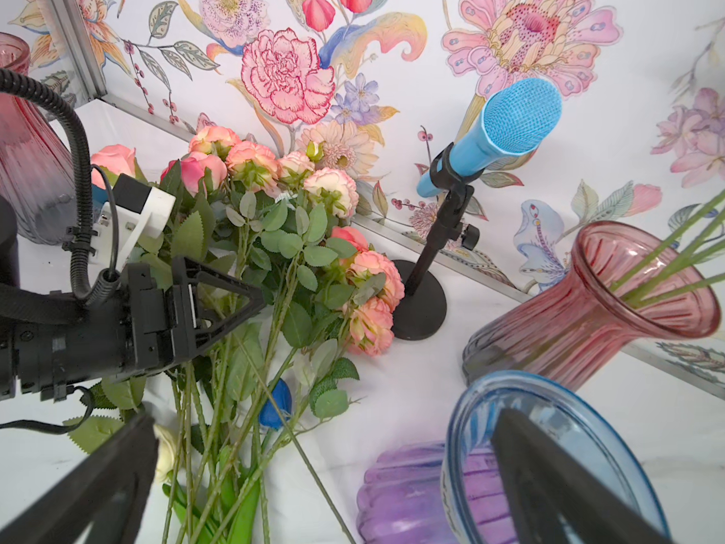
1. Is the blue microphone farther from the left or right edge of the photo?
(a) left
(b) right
a
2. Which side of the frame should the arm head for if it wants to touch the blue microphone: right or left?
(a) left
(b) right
b
